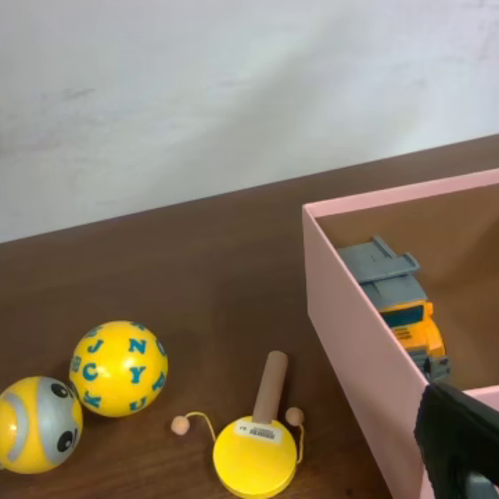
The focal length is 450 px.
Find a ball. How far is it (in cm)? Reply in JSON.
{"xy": [118, 361], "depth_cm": 28.1}
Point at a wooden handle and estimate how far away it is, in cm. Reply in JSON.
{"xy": [276, 365], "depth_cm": 31.4}
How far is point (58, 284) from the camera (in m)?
0.485
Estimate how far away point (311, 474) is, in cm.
25.8
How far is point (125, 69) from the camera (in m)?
0.531
